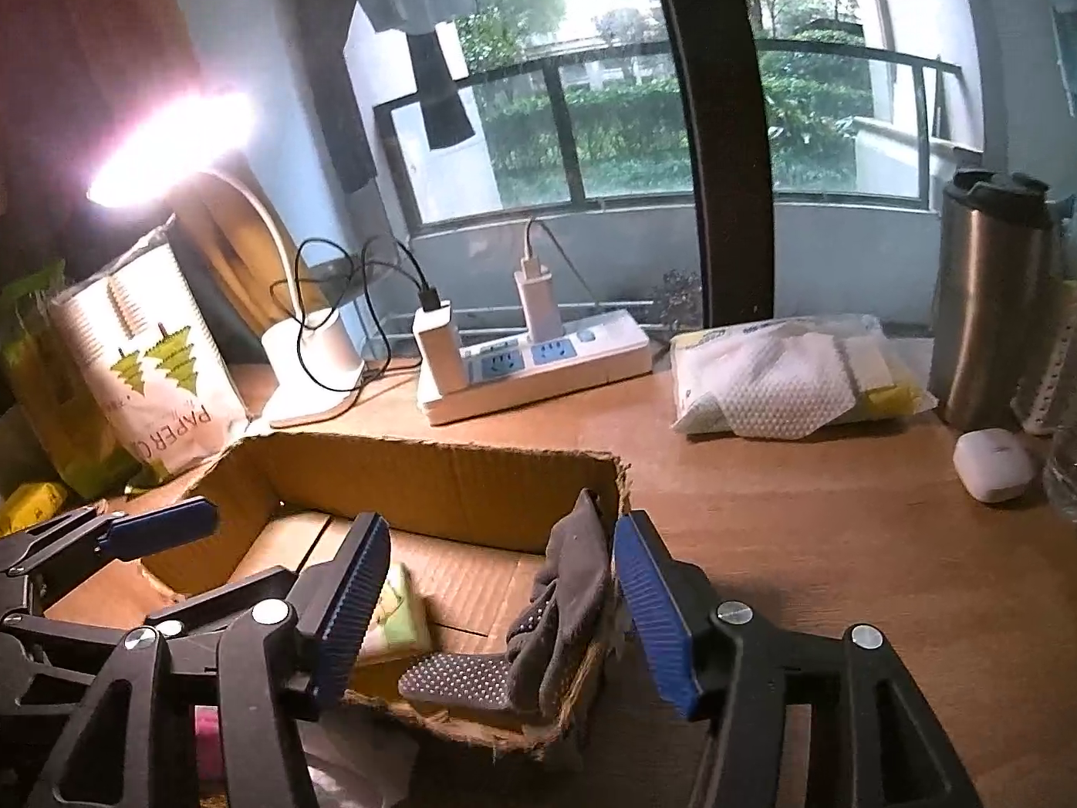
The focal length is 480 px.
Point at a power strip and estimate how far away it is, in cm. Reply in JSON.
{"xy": [514, 372], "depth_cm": 36.7}
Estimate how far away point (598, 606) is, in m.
0.14
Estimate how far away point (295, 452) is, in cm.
28.9
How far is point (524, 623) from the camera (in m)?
0.18
